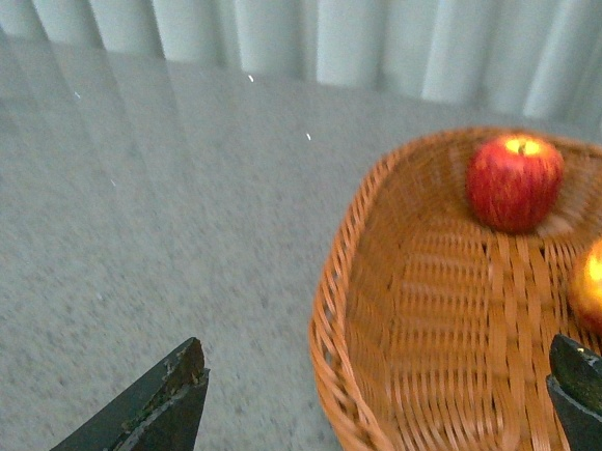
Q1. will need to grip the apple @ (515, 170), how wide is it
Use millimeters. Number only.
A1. 70

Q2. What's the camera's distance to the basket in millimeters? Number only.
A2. 274

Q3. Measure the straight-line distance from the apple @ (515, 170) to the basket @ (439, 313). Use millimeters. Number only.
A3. 118

